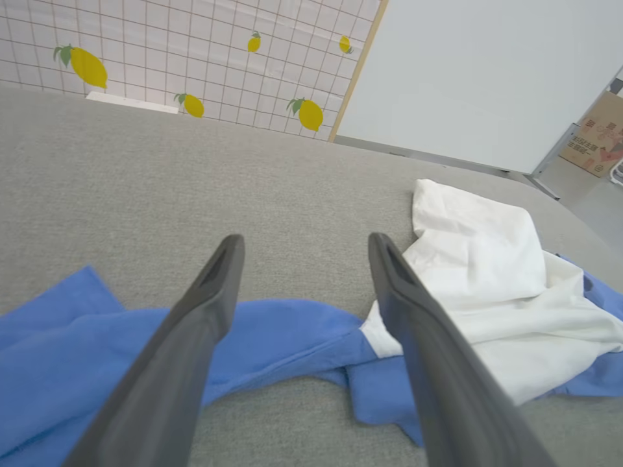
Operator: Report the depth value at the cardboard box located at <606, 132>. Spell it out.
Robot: Ninety inches
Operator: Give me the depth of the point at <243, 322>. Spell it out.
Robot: Seven inches
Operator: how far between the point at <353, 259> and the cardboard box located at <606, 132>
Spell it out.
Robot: One hundred eighteen inches
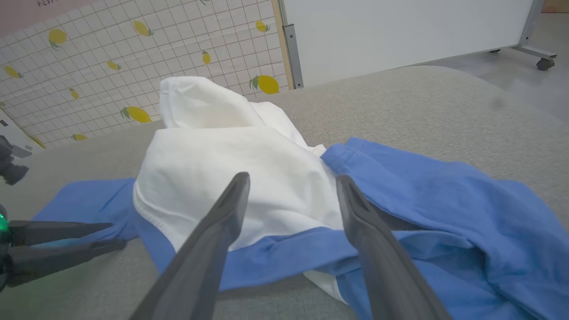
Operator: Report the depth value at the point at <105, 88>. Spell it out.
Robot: Thirty-five inches
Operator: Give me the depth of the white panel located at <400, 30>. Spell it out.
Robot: Thirty-nine inches
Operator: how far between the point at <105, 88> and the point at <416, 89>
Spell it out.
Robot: Forty-three inches
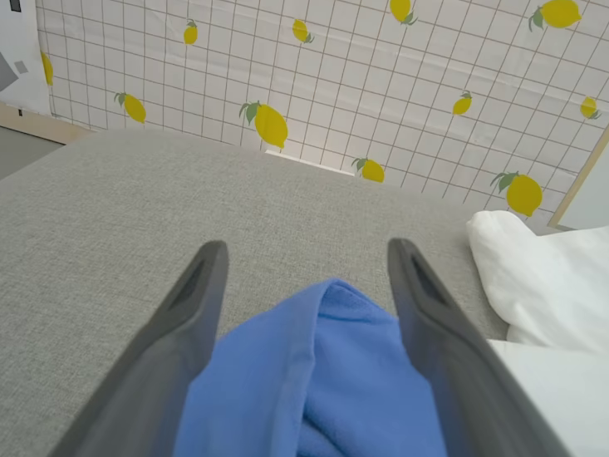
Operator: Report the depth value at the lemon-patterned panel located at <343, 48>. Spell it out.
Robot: Thirty-two inches
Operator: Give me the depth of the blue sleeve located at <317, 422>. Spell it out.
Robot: Seven inches
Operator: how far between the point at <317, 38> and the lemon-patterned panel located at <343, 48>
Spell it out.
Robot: Two inches
